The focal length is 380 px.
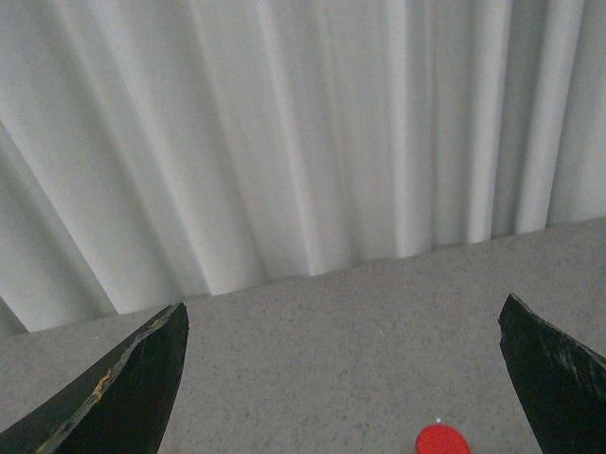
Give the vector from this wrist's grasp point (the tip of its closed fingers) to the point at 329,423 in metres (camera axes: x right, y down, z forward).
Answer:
(0.018, 0.176, 0.287)

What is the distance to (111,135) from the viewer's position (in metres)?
0.502

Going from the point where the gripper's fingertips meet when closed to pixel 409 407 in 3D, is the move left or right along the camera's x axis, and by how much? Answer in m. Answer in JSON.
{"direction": "right", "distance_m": 0.101}

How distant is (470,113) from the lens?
51.5 centimetres

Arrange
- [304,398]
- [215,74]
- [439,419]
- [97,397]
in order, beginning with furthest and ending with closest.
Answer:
[215,74] > [304,398] > [439,419] > [97,397]

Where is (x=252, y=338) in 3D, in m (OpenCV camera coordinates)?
(-0.069, 0.144, 0.517)

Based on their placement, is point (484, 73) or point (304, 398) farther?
point (484, 73)

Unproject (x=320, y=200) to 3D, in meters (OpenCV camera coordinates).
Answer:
(0.026, -0.047, 0.545)

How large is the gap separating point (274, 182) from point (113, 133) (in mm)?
224

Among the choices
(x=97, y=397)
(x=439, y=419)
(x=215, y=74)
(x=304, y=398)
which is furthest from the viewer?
(x=215, y=74)

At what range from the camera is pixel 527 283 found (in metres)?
0.505

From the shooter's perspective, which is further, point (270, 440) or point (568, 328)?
point (568, 328)

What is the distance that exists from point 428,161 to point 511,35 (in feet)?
0.594

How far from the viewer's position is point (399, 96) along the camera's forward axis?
18.91 inches

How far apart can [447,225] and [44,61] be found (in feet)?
1.940

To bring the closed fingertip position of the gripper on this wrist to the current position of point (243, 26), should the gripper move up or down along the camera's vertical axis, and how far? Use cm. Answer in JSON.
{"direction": "up", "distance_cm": 26.3}

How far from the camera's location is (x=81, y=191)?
0.508 meters

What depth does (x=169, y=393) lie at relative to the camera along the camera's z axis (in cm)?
8.9

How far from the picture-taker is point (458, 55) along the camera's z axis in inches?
19.00

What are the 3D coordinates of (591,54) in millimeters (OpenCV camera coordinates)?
(373, -231, 484)

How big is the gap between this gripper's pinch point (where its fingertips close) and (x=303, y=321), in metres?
0.437

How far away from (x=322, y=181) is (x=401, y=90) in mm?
155

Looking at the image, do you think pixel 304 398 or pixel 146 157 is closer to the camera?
pixel 304 398

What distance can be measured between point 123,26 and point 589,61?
57.6cm

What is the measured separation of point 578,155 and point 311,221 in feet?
1.330

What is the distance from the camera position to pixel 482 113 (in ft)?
1.651

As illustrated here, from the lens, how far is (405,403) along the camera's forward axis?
390 millimetres
